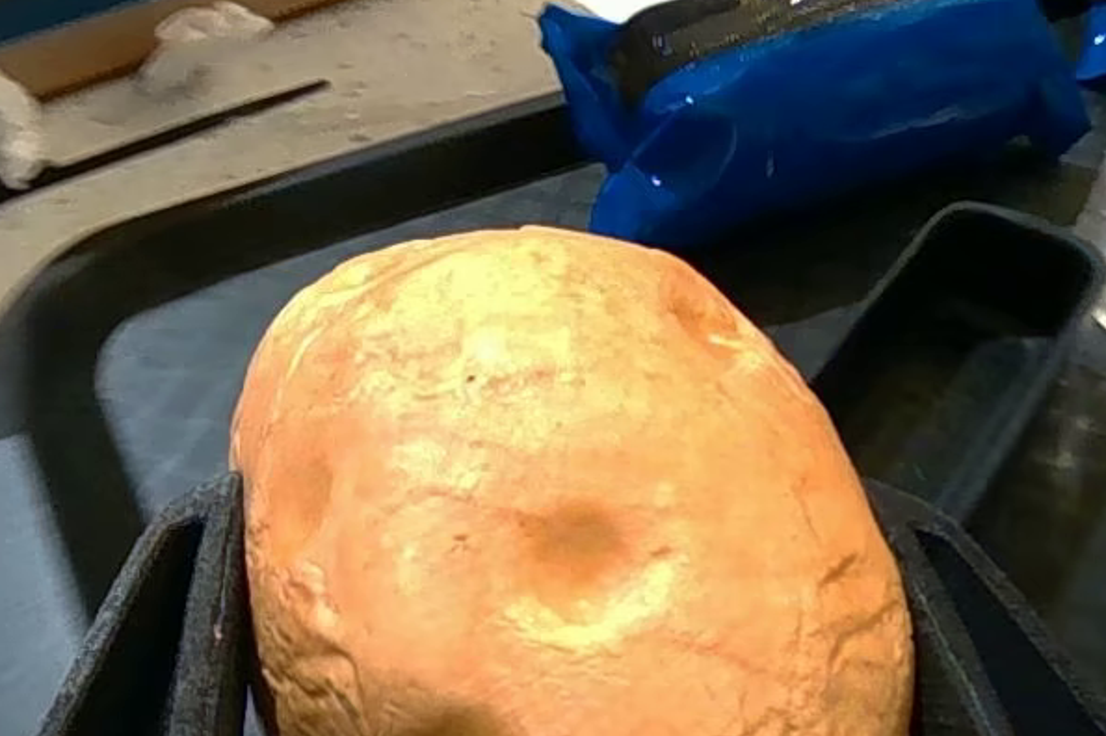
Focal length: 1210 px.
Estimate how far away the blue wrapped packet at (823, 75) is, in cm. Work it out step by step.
Real size ≈ 9.3 cm
Edges: (579, 139), (1046, 17)
Size in pixels = √((1046 − 579)² + (139 − 17)²) = 483 px
Depth = focal length × real size ÷ size in pixels = 1210 × 9.3 ÷ 483 = 23.3 cm
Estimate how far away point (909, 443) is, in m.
0.207
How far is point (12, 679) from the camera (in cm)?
16.2
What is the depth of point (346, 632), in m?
0.085
